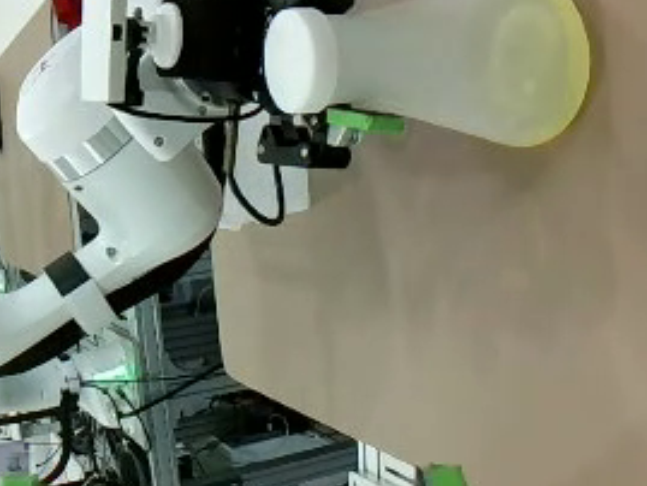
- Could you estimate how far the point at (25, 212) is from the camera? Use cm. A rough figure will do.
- About 208 cm
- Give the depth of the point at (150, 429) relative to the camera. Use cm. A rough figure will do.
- About 183 cm
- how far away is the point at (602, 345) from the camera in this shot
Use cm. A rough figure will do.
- About 49 cm
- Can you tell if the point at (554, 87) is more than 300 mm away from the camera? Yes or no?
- Yes
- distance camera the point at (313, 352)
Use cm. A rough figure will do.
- About 80 cm
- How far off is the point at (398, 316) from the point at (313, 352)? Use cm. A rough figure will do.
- About 15 cm
